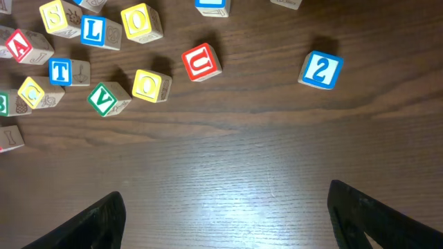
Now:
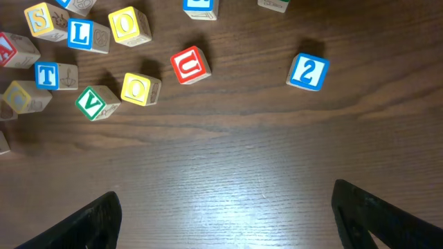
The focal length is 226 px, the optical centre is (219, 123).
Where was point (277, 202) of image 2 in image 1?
[286, 201]
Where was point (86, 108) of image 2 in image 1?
[97, 104]
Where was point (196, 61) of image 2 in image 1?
[208, 59]
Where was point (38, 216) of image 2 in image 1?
[50, 209]
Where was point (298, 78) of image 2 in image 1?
[311, 76]
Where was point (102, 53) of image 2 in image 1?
[113, 50]
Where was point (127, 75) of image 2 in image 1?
[138, 71]
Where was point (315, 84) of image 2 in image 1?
[328, 83]
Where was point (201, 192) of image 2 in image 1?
[209, 189]
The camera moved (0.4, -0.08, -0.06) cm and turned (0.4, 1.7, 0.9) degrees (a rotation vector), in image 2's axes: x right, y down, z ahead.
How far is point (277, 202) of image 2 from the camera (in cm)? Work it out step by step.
Same point in image 1: (286, 201)
Lens distortion: small
With the camera's turn undone = (286, 201) rotated by (-0.4, -1.7, -0.9) degrees = (280, 201)
Parallax in x = 280 − 277 = 3 px, too small to triangulate
Depth by eye ≈ 26.7 cm
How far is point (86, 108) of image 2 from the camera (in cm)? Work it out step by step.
Same point in image 1: (97, 104)
Lens distortion: small
With the camera's turn undone = (97, 104) rotated by (-0.4, -1.7, -0.9) degrees = (88, 107)
Parallax in x = 88 − 86 = 2 px, too small to triangulate
Depth by eye ≈ 25.3 cm
